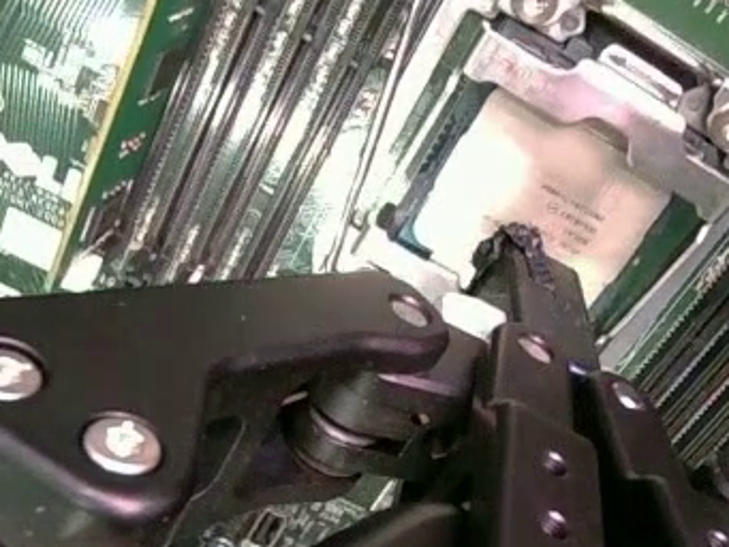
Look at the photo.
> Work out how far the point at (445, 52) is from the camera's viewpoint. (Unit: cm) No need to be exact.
17 centimeters from the camera.
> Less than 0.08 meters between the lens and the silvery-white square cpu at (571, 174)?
No
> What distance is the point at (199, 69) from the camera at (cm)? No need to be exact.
About 18 centimeters from the camera.
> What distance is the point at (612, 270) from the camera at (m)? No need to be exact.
Looks like 0.18 meters.
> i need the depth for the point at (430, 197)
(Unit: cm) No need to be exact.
Somewhere near 18 centimeters.
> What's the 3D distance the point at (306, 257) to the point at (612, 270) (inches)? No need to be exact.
approx 3 inches
